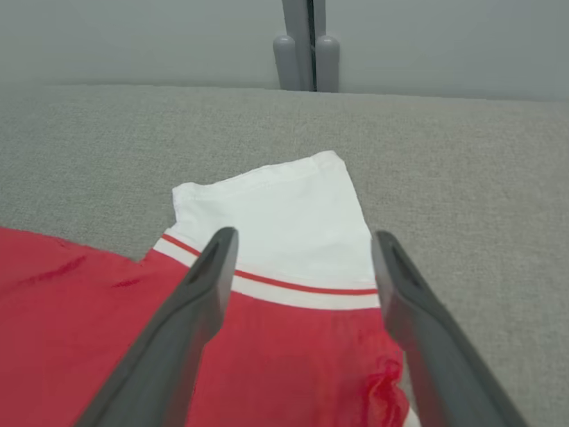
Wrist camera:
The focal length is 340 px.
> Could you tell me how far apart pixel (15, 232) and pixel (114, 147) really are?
0.099 metres
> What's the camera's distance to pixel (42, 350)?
0.213 metres
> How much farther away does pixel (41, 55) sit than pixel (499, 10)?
0.254 metres
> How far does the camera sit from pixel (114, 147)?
0.305 metres
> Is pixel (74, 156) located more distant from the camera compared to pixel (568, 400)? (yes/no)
Yes
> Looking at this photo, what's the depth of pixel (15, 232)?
0.266 metres
